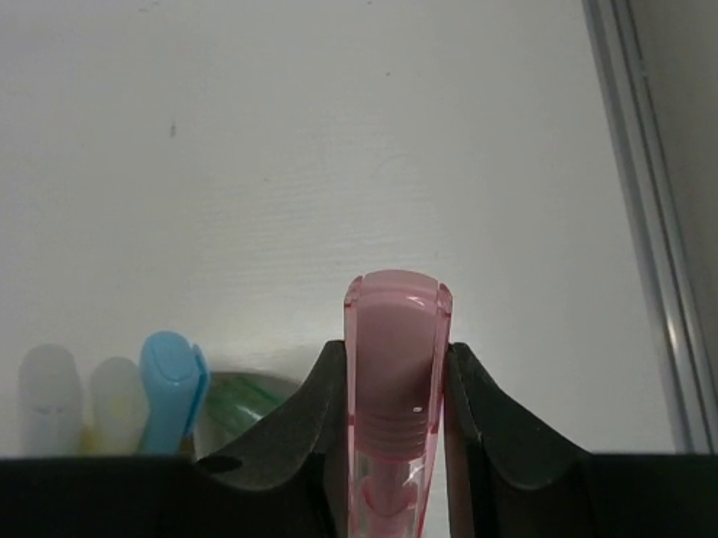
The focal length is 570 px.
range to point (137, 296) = 300 millimeters
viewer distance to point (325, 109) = 338 millimeters
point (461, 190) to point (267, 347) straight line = 145 millimeters
